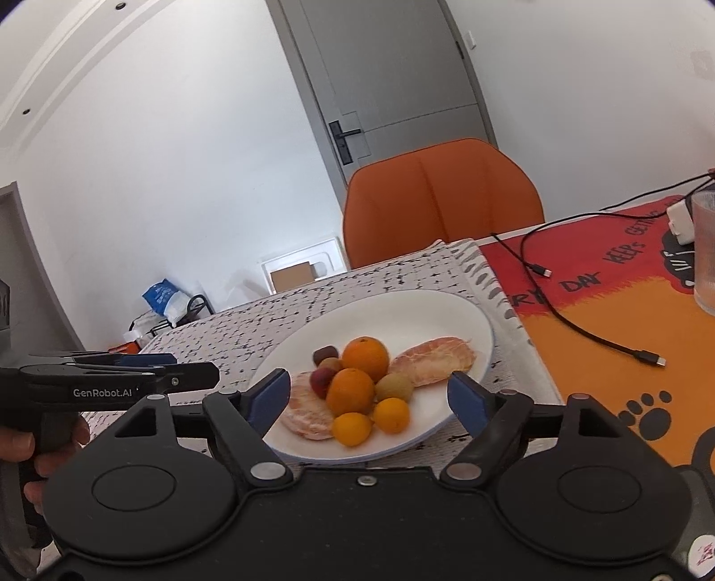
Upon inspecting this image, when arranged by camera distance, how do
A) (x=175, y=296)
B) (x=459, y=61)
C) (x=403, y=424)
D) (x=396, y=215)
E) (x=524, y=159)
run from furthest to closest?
(x=175, y=296)
(x=459, y=61)
(x=524, y=159)
(x=396, y=215)
(x=403, y=424)

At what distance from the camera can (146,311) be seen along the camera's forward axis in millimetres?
2052

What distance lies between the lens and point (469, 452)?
0.207 feet

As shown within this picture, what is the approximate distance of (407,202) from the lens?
0.779m

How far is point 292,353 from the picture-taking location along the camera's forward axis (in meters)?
0.319

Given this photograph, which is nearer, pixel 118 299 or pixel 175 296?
pixel 175 296

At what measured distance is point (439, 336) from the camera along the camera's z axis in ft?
0.945

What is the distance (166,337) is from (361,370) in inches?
21.12

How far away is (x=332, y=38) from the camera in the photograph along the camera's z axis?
134.2 centimetres

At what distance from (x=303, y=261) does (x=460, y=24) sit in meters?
1.556

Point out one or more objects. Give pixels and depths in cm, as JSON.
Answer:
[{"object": "white plate", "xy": [447, 313], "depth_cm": 29.3}]

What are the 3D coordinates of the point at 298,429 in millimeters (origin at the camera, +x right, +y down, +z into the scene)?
(-50, 97, 226)

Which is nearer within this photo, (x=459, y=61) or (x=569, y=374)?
(x=569, y=374)

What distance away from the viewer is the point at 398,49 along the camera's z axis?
136.0 centimetres

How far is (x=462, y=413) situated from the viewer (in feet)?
0.361

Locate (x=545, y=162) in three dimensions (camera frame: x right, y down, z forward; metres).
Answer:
(0.687, -0.514, 1.082)

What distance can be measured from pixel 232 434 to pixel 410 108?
1.745 meters

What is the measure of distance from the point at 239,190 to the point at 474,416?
6.174ft
